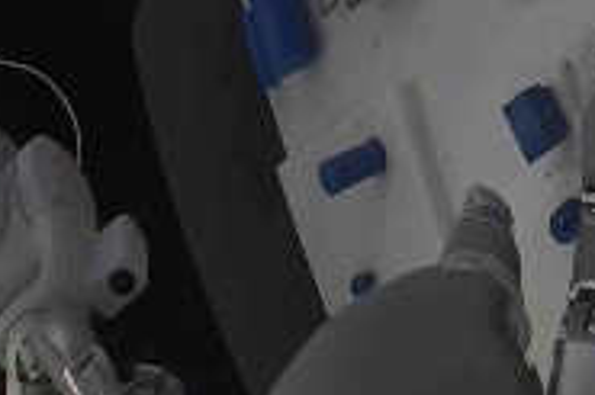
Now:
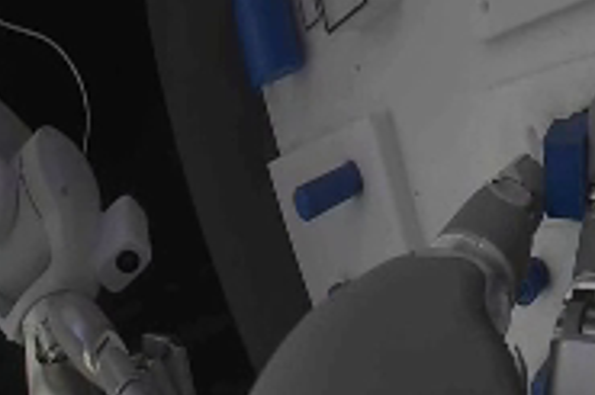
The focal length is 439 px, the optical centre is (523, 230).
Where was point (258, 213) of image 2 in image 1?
[263, 230]
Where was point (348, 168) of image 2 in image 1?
[370, 144]
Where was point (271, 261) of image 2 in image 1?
[277, 280]
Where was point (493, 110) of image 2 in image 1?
[526, 51]
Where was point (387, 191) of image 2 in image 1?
[413, 157]
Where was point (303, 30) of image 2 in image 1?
[319, 16]
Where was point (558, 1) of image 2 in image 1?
out of view
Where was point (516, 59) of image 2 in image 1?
[545, 3]
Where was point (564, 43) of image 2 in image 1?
out of view
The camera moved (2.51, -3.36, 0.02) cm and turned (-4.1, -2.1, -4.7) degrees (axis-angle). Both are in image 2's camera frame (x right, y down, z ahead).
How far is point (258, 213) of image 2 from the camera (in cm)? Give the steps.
Same point in image 1: (263, 230)
Lens distortion: too large to triangulate
Depth ≈ 38.2 cm
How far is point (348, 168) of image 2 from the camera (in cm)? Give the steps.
Same point in image 1: (370, 144)
Lens distortion: too large to triangulate
Depth ≈ 22.6 cm
